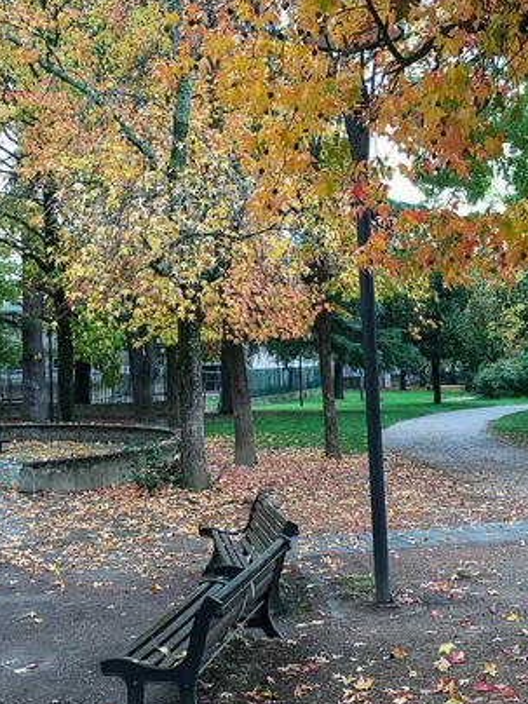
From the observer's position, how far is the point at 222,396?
38.4 meters

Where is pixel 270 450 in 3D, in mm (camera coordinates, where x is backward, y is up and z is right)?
(-21752, -2145, 155)

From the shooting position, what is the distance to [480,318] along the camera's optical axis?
167 ft

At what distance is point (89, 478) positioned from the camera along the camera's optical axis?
14.7 m

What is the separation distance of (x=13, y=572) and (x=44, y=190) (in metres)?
13.5

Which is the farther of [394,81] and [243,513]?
[243,513]

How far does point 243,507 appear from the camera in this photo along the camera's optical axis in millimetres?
12298

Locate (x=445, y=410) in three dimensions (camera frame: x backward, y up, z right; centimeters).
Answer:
(-4019, -237, 735)

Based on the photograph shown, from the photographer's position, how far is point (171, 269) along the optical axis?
1243 cm

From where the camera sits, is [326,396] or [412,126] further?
[326,396]

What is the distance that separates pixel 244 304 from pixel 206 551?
6086 millimetres

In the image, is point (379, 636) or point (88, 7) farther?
point (88, 7)

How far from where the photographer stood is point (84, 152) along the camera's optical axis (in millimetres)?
15219

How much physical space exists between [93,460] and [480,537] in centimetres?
665

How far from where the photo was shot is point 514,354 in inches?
2335

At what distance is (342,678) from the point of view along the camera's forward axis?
223 inches

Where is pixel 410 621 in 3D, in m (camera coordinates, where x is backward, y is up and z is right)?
(-6.85, -1.85, 1.01)

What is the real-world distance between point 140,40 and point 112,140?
497 centimetres

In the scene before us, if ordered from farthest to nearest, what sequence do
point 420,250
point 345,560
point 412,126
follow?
point 345,560 > point 420,250 > point 412,126

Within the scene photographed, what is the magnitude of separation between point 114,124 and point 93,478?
520cm

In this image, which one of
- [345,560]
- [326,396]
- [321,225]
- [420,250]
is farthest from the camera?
[326,396]

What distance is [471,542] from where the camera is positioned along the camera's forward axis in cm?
978

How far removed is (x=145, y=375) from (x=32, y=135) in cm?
946
